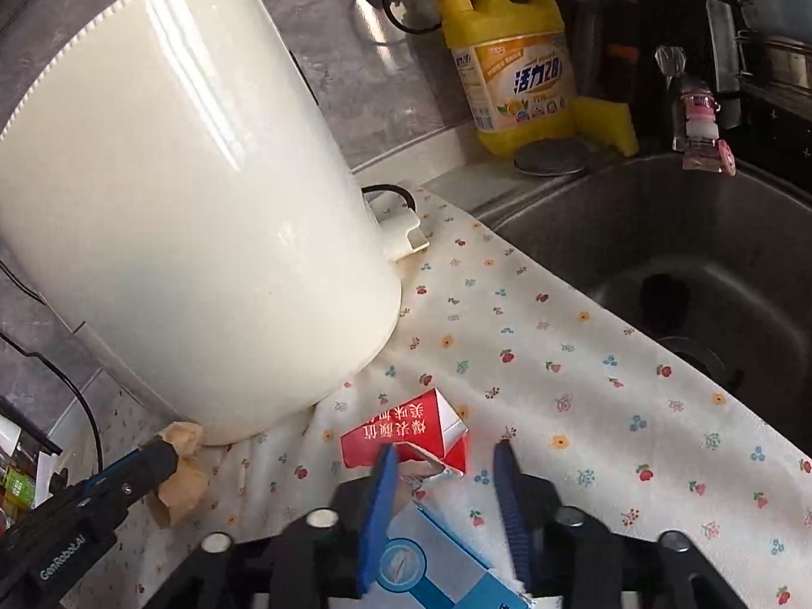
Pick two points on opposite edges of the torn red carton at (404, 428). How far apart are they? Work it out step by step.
Actual span ≈ 5.0 cm
Edge pixels: (356, 426), (467, 432)
Span in pixels = √((467 − 356)² + (432 − 426)²) = 111 px
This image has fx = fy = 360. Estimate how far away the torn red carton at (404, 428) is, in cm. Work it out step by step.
Depth = focal length × actual span / span in pixels = 360 × 5.0 / 111 = 16.2 cm
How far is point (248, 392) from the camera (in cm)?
18.0
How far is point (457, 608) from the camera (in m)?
0.102
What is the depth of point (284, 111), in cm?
12.6
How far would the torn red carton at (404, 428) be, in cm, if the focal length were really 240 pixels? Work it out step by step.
Depth = focal length × actual span / span in pixels = 240 × 5.0 / 111 = 10.8 cm
